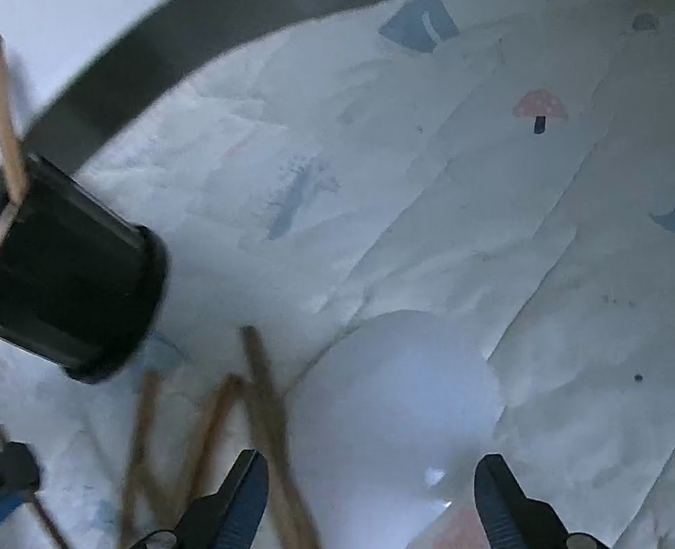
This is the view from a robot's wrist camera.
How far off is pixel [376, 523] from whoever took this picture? 5.0 in
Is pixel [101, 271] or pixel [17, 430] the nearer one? pixel [101, 271]
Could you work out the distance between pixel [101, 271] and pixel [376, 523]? 7.5 in
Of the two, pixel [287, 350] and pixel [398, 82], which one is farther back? pixel [398, 82]
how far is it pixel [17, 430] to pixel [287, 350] 11.1 in
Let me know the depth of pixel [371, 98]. 9.5 in
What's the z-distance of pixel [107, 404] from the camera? 8.7 in
